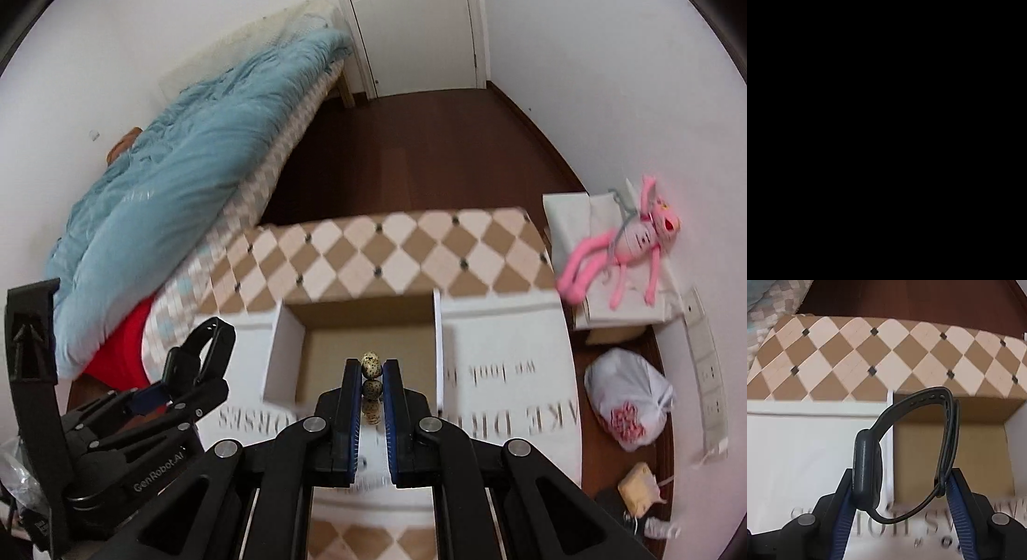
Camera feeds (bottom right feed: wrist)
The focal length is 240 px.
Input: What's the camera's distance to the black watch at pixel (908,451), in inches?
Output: 11.8 inches
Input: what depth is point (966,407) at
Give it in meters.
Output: 0.289 meters
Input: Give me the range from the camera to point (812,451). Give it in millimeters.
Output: 295 millimeters
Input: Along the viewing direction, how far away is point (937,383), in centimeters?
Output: 34.9 centimeters
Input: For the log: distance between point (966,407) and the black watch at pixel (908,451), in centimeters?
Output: 9.2 centimeters
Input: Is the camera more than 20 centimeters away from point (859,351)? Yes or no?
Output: yes
